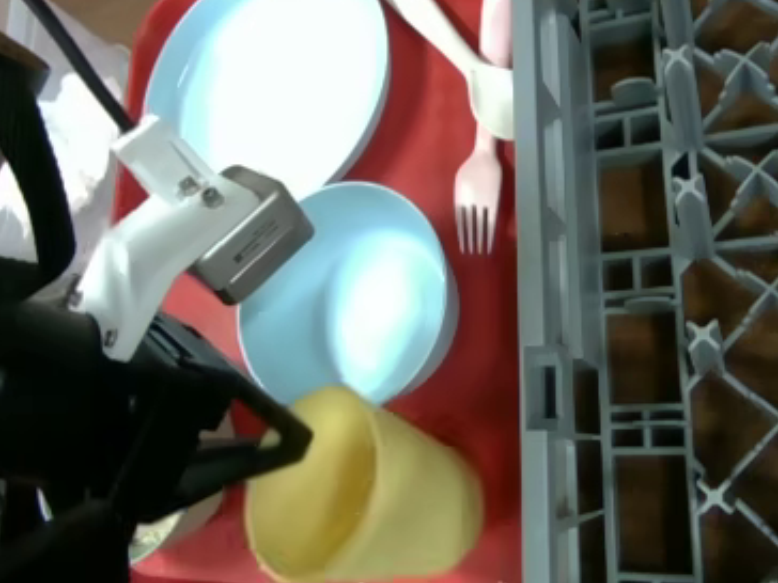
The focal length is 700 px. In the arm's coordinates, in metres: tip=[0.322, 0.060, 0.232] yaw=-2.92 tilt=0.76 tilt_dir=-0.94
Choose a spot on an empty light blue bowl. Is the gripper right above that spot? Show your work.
Empty light blue bowl: pixel (355, 295)
Spot straight below the gripper: (644, 484)
Gap right in the image ~ -0.153 m
Gap up in the image ~ 0.099 m
Image right, in the arm's axes = (cos(yaw), sin(yaw)) = (cos(-2.92), sin(-2.92)) = (-0.976, -0.220)
Image up, in the arm's axes = (-sin(yaw), cos(yaw)) = (0.220, -0.976)
Move = gap right * image right + gap up * image up = -0.153 * (-0.976, -0.220) + 0.099 * (0.220, -0.976) = (0.171, -0.063) m
Target = tip + move = (0.322, 0.060) + (0.171, -0.063) = (0.493, -0.003) m
Length of the move = sqrt(0.171**2 + (-0.063)**2) = 0.182 m
Lined up (within 0.02 m)? 0.182 >= 0.02, so no
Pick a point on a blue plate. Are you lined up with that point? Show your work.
Blue plate: pixel (266, 58)
Spot straight below the gripper: (644, 484)
Gap right in the image ~ -0.228 m
Gap up in the image ~ 0.266 m
Image right, in the arm's axes = (cos(yaw), sin(yaw)) = (cos(-2.92), sin(-2.92)) = (-0.976, -0.220)
Image up, in the arm's axes = (-sin(yaw), cos(yaw)) = (0.220, -0.976)
Move = gap right * image right + gap up * image up = -0.228 * (-0.976, -0.220) + 0.266 * (0.220, -0.976) = (0.281, -0.209) m
Target = tip + move = (0.322, 0.060) + (0.281, -0.209) = (0.603, -0.149) m
Length of the move = sqrt(0.281**2 + (-0.209)**2) = 0.350 m
Lined up (within 0.02 m)? 0.350 >= 0.02, so no
